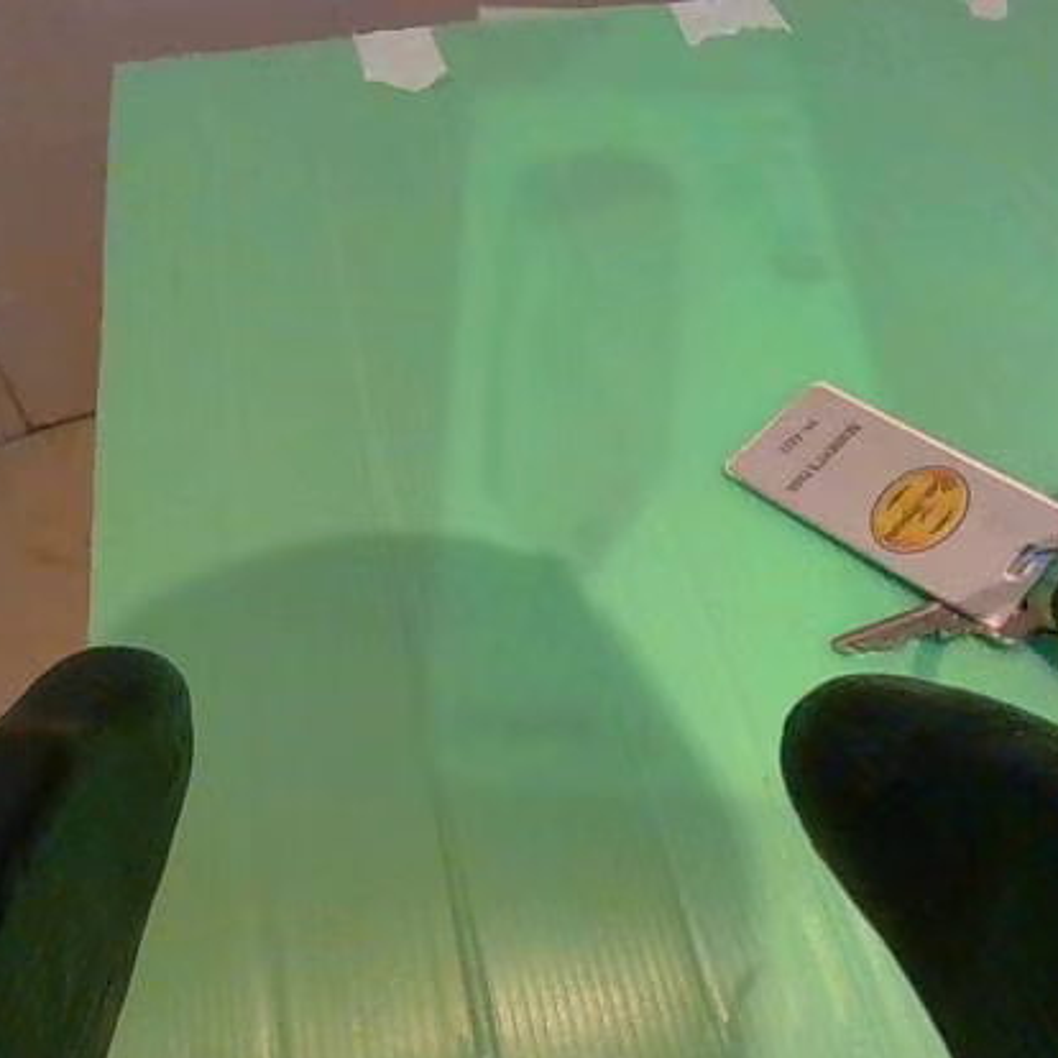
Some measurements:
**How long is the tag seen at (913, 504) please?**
approx. 8 centimeters

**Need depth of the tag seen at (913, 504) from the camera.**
approx. 27 centimeters

